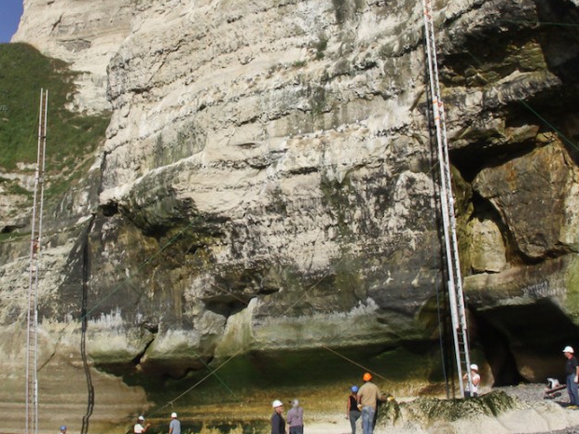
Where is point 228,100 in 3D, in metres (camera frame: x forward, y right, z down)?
(19.37, -1.46, -2.82)

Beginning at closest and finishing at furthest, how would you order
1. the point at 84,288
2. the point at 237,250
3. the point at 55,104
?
the point at 237,250
the point at 84,288
the point at 55,104

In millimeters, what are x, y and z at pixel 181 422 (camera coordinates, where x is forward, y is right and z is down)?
(19927, -2666, 5060)

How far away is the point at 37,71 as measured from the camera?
4185 cm

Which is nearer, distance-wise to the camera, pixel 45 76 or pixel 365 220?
pixel 365 220

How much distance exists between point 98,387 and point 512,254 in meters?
11.3

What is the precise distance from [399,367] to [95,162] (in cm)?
1612

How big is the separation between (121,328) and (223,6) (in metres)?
8.69

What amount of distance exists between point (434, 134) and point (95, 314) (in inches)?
408

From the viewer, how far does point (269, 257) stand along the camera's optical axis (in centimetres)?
1777

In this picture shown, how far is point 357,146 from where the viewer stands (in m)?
17.2

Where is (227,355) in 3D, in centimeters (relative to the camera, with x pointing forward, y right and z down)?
(1853, -141, 317)

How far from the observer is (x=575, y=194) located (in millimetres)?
15930

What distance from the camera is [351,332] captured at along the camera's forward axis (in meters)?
16.6

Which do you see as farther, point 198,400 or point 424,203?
point 198,400

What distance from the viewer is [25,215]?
2928cm

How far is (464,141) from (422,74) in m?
1.62

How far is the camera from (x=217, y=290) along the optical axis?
18.7 metres

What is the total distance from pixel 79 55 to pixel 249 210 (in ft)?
96.1

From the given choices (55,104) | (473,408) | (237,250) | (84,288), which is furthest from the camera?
(55,104)

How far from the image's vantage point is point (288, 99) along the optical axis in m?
18.5

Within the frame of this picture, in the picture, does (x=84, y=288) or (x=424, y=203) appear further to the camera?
(x=84, y=288)

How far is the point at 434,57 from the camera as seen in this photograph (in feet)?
53.2
